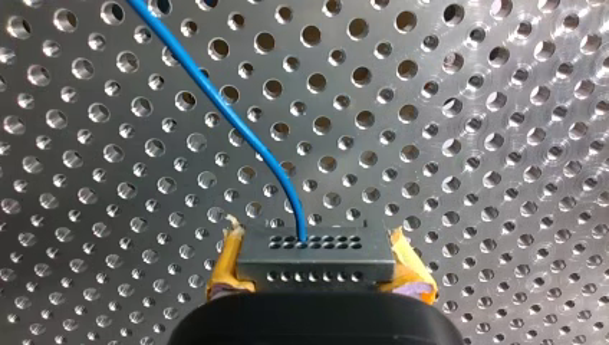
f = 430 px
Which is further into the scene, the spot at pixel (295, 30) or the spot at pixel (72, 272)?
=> The spot at pixel (72, 272).
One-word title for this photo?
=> Insertion
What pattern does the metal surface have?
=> It is covered in rows of round holes.
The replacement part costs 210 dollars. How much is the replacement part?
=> The replacement part costs 210 dollars.
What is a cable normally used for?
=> A cable is normally used to carry power or signals.
